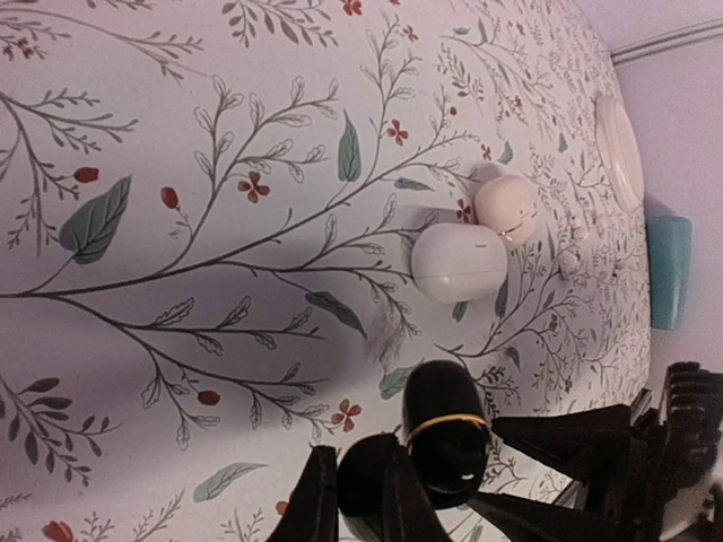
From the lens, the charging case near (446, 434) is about 8.5 centimetres away.
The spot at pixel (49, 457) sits 8.7 centimetres from the camera.
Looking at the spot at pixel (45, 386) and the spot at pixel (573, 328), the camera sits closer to the spot at pixel (45, 386).
